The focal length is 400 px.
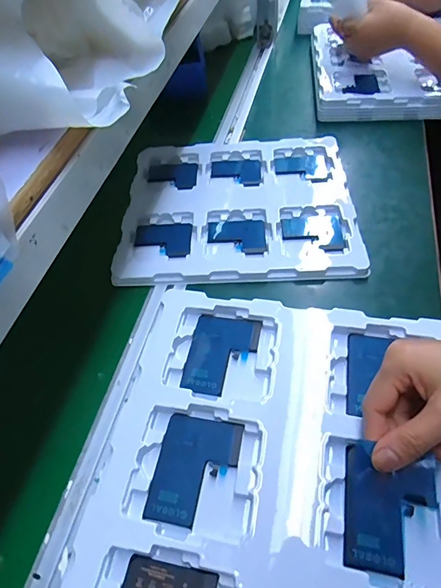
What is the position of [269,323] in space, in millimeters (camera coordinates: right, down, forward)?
(46, 27, 370)

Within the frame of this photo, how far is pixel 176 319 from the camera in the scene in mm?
380

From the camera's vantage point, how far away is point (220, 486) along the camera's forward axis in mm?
295

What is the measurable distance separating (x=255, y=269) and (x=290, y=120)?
0.357 m

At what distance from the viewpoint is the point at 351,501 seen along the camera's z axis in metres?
0.281

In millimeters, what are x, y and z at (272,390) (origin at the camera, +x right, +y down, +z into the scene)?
(43, 80, 327)

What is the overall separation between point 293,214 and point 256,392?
29.2cm

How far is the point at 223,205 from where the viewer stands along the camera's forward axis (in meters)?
0.563

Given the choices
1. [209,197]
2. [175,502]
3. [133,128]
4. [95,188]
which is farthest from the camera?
[209,197]

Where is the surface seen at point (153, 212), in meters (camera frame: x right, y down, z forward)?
(-0.095, -0.116, 0.563)

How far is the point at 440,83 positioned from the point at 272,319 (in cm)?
55.5

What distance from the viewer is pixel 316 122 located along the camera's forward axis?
2.205 feet

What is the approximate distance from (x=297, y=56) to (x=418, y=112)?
32.1 cm

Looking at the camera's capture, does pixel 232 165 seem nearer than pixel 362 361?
No

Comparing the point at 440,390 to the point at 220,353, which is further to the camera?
the point at 220,353

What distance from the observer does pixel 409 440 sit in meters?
0.257

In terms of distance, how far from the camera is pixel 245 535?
0.883 ft

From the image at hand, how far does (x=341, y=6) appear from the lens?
25.82 inches

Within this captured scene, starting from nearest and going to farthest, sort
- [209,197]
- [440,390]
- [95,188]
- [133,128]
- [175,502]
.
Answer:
1. [440,390]
2. [175,502]
3. [95,188]
4. [133,128]
5. [209,197]

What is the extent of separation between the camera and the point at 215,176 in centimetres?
60.9

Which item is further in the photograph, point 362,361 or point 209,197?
point 209,197

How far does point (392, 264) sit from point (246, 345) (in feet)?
0.780
